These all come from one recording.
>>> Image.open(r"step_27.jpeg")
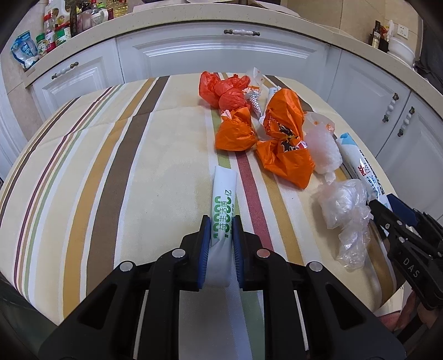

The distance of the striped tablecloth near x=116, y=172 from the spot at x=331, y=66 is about 0.85 m.
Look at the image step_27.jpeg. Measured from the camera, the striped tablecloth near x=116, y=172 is 0.17 m away.
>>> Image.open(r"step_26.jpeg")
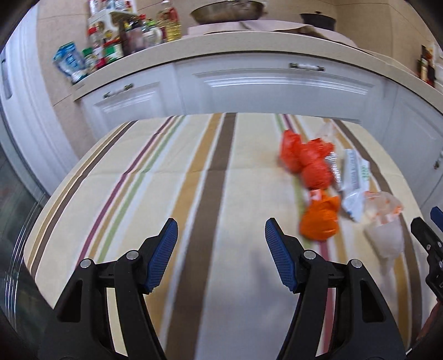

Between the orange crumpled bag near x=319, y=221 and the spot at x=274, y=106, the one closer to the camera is the orange crumpled bag near x=319, y=221.
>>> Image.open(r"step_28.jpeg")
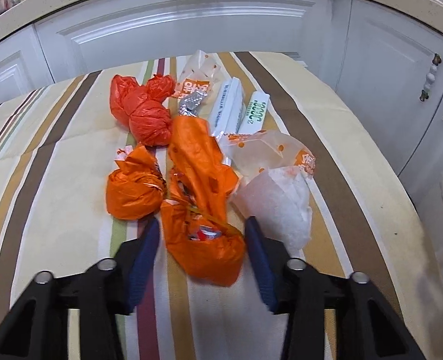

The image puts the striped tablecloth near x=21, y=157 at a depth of 0.20 m.
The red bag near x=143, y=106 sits 0.18 m from the camera.
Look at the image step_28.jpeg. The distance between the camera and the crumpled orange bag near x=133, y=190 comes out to 0.13 m.
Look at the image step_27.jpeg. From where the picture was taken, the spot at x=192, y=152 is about 0.19 m away.
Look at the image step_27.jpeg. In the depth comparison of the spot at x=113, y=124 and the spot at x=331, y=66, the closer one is the spot at x=113, y=124.
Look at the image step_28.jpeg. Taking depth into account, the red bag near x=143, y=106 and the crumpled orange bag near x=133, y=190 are 0.09 m apart.
